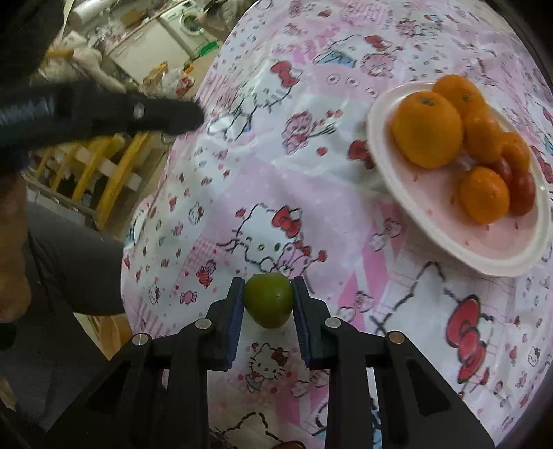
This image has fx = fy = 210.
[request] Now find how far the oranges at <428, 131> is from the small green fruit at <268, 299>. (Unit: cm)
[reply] About 14.9 cm.
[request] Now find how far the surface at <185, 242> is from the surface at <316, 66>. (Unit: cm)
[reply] About 24.5 cm.
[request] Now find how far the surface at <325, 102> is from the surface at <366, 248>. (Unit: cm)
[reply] About 14.6 cm.
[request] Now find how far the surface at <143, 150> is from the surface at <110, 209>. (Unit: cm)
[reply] About 49.7 cm.
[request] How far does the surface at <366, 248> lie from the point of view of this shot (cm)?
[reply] About 13.5 cm.
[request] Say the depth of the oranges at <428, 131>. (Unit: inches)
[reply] About 4.0 in.
